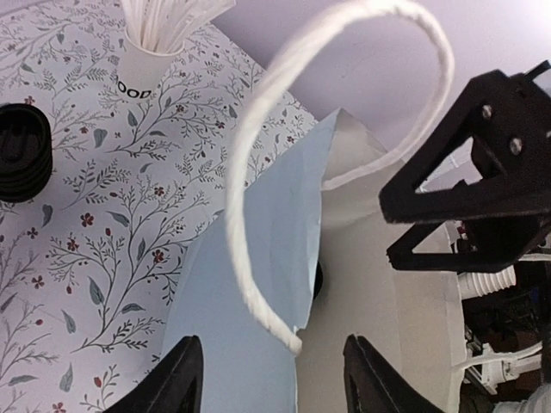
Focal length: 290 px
depth at the point at (46, 131): 0.230 metres
further back: the point at (28, 96) or the point at (228, 139): The point at (228, 139)
depth margin the point at (239, 14) over the point at (207, 17): 0.300 metres
camera range to the point at (63, 118): 0.317 metres
measured depth of the point at (57, 40): 0.349 metres
